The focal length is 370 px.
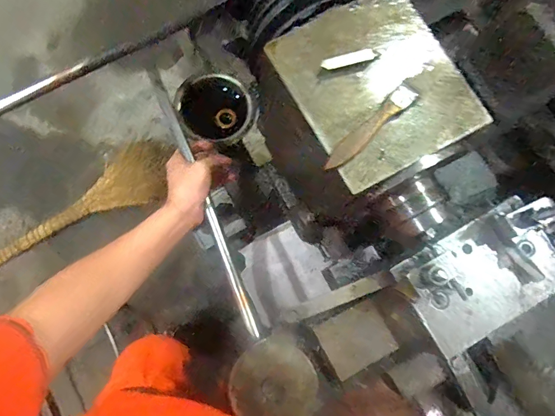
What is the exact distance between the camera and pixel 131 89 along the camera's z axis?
1.445 meters

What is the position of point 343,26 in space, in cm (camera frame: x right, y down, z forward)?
(6.3, -17.7, 37.3)

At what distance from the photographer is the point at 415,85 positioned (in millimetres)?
359

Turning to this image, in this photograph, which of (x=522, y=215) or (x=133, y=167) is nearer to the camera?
(x=522, y=215)

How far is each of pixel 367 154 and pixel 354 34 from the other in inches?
4.72

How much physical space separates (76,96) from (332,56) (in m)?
1.303

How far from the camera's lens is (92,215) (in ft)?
4.405

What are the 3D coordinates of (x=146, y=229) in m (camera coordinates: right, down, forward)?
(-0.152, 0.025, 0.421)

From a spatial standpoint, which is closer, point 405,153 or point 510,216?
point 405,153

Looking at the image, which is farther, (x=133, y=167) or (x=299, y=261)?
(x=133, y=167)

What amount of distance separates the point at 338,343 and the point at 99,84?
1350 mm

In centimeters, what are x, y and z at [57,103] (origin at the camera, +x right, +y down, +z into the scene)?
(-81.6, -38.6, 133.5)

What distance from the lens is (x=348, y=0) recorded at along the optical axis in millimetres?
393

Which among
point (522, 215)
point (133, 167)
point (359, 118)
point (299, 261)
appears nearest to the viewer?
point (359, 118)

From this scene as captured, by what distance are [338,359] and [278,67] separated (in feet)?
1.085

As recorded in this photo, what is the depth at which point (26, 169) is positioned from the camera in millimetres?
1431

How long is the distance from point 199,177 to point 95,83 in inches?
45.67

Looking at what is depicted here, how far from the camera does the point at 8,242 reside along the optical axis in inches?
47.95

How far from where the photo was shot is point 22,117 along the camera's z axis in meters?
1.270

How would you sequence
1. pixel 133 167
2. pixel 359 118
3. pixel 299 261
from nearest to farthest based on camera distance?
pixel 359 118 → pixel 299 261 → pixel 133 167

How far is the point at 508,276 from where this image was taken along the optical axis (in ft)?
1.442

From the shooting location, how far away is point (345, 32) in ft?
1.217

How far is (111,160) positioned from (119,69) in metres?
0.346
